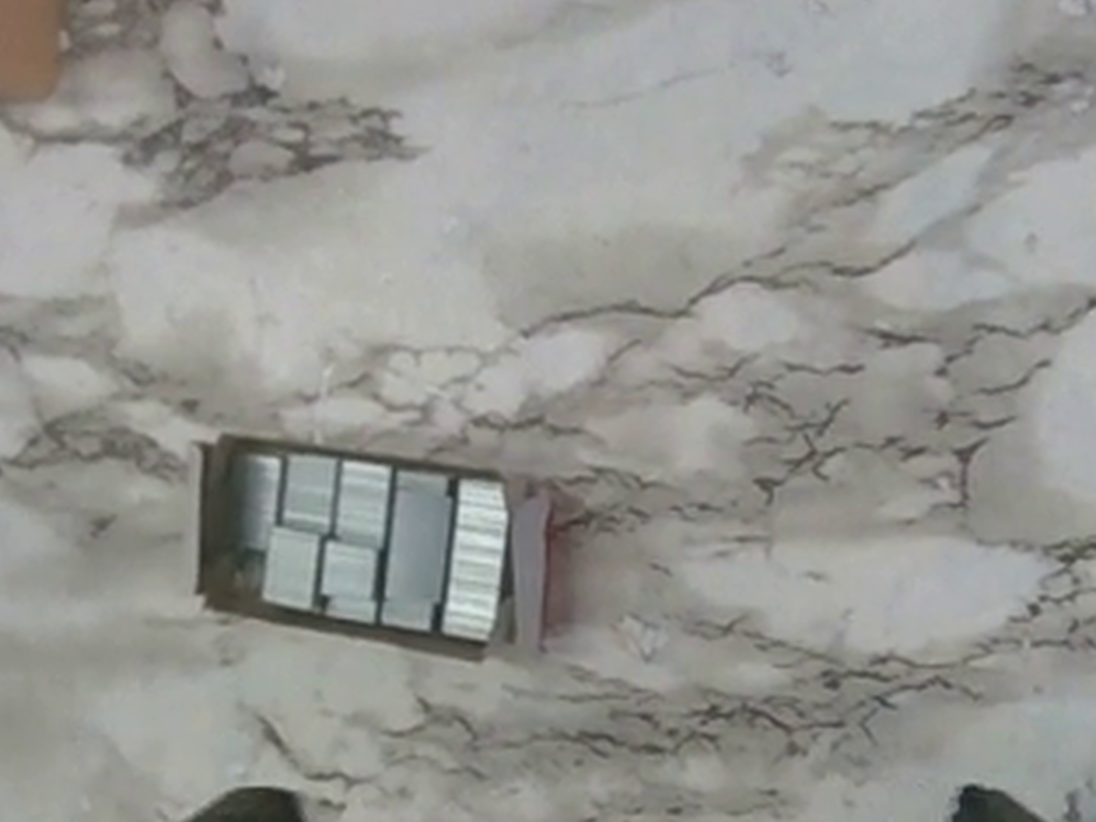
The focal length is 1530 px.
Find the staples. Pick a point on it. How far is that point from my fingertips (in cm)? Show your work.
Where the fingertips would meet: pixel (623, 821), depth: about 14.9 cm
Staples: pixel (379, 543), depth: about 33.4 cm
Ahead = object depth - fingertip depth = 33.4 - 14.9 = 18.5 cm
Right of the fingertips: about -6.0 cm
Down from the fingertips: about -3.7 cm
Distance = sqrt(ahead^2 + right^2 + down^2) = sqrt(18.5^2 + (-6.0)^2 + (-3.7)^2) = 19.8 cm
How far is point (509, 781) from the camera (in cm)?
34.2
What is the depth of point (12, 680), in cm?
36.4
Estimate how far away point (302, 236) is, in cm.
33.8
